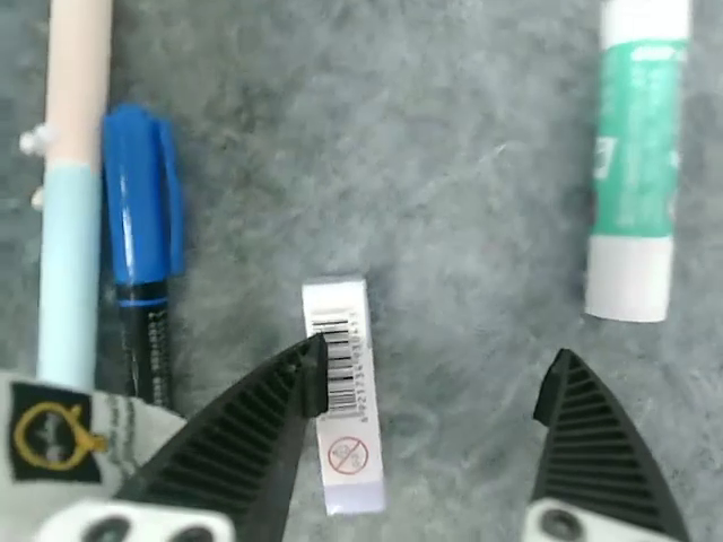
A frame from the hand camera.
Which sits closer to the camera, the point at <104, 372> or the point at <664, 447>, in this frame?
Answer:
The point at <104, 372>
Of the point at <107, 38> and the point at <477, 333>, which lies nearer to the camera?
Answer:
The point at <107, 38>
